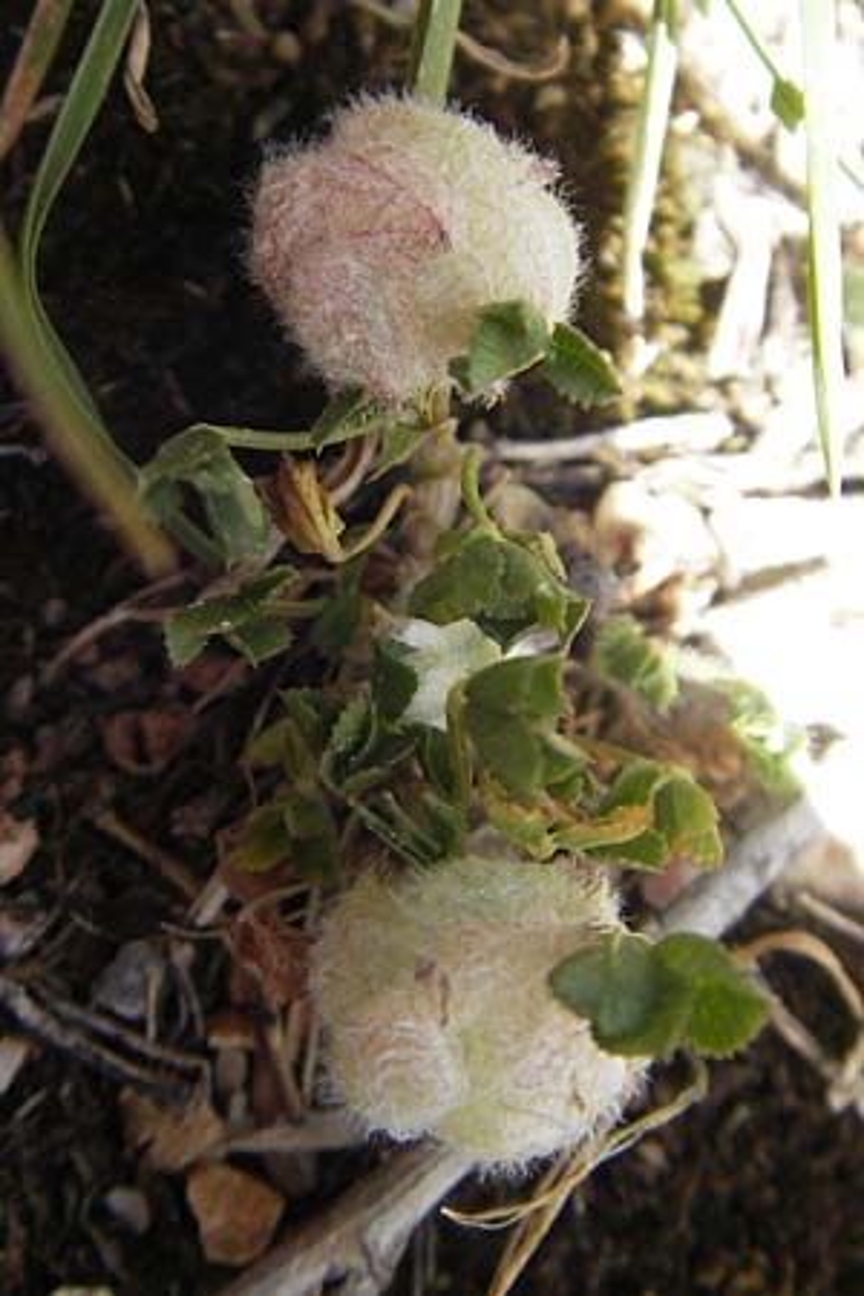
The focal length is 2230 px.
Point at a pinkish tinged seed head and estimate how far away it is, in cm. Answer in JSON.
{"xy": [407, 243], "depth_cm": 8.0}
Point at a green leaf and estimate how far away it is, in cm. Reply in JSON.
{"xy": [660, 995], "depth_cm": 8.0}
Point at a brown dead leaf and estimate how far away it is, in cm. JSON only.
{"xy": [306, 511], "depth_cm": 8.6}
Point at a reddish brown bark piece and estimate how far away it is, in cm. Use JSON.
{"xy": [231, 1213], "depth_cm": 9.4}
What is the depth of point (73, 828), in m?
0.097
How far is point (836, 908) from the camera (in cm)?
10.6
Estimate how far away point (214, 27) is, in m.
0.103
